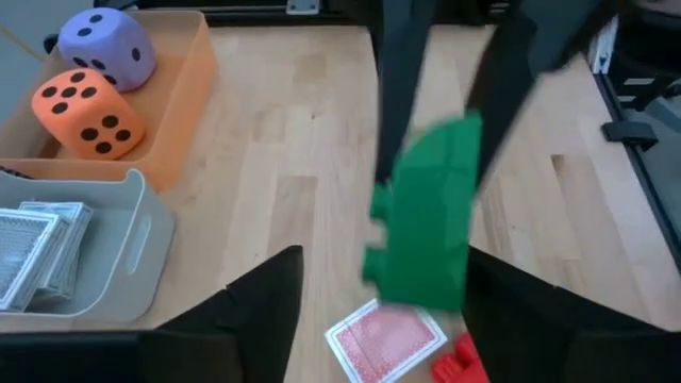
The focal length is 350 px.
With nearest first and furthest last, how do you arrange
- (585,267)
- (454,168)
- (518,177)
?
(454,168)
(585,267)
(518,177)

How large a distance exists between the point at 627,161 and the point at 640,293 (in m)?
0.162

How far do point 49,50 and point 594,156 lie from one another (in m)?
0.747

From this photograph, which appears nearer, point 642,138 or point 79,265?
point 79,265

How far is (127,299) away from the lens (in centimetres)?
30.4

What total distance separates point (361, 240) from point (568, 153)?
0.276 metres

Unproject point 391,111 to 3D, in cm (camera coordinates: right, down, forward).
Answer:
(1.2, -2.1, 8.5)

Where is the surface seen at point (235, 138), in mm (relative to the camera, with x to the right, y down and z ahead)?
(-139, -72, 444)

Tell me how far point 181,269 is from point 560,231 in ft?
1.329

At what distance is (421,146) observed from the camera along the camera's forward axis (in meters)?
0.079

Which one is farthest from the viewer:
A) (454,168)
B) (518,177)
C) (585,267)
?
(518,177)

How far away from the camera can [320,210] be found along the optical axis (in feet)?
1.277

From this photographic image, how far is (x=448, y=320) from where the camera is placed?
1.070ft

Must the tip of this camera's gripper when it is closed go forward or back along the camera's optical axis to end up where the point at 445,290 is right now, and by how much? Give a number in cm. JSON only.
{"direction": "back", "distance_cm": 2.9}

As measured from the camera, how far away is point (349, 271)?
354mm

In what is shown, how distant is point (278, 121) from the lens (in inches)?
17.91

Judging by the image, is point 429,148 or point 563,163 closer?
point 429,148

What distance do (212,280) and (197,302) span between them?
25 millimetres

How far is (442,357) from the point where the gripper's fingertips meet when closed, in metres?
0.233

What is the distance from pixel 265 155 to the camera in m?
0.429

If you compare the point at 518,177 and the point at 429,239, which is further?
the point at 518,177

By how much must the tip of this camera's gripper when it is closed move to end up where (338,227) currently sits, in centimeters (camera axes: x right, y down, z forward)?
(-1.5, 1.6, 26.9)

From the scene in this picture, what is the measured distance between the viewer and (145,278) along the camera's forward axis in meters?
0.329

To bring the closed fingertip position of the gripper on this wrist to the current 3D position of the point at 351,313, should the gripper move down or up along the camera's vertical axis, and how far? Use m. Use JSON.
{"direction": "down", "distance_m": 0.096}

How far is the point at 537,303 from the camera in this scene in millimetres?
66

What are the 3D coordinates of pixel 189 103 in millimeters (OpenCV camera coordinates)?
(-195, -116, 435)

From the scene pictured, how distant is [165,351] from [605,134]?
1.729 feet
